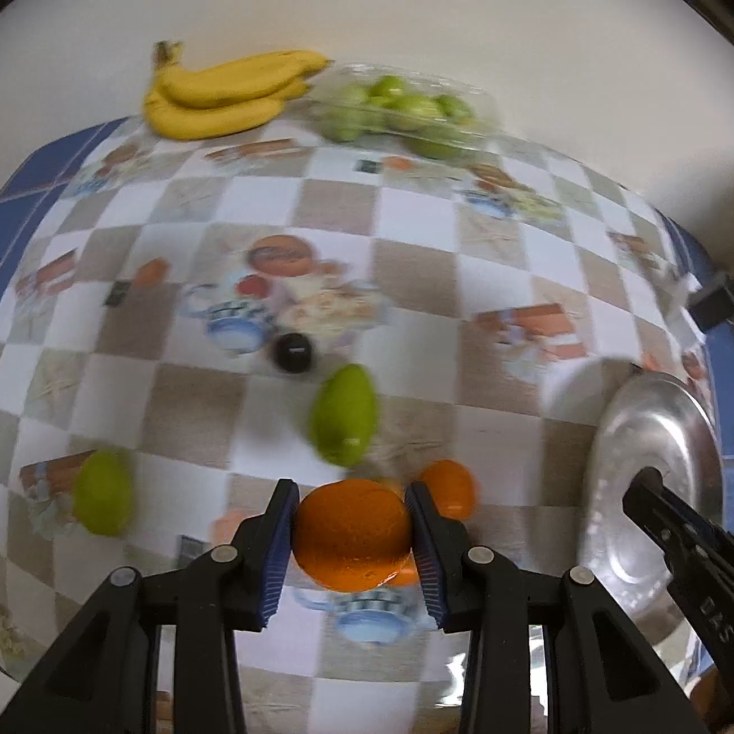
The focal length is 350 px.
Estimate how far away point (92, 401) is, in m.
0.201
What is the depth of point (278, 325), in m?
0.224
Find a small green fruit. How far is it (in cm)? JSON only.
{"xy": [101, 490], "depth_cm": 15.7}
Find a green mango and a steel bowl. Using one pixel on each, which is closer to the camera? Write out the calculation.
Green mango: at (346, 409), depth ≈ 17.8 cm
Steel bowl: at (628, 439), depth ≈ 21.6 cm
Depths: 17.8 < 21.6
Closer: green mango
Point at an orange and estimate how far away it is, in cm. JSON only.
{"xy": [352, 526], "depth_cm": 9.5}
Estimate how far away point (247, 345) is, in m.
0.219
